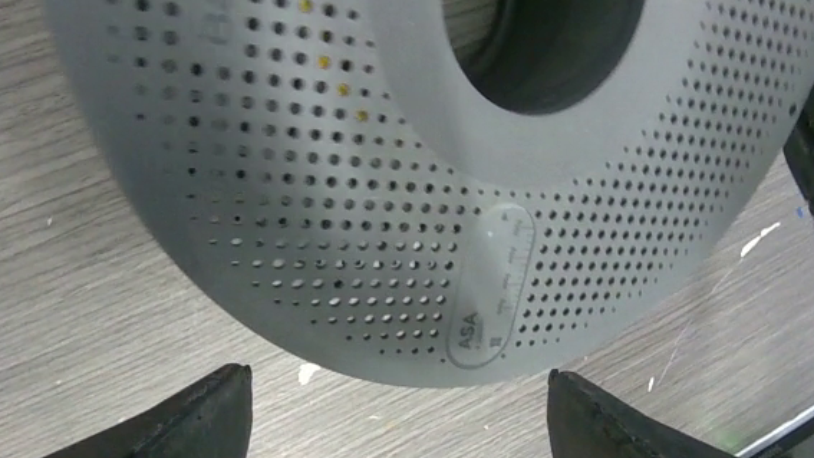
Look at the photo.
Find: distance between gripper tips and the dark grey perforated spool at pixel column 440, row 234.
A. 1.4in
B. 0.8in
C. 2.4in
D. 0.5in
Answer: A. 1.4in
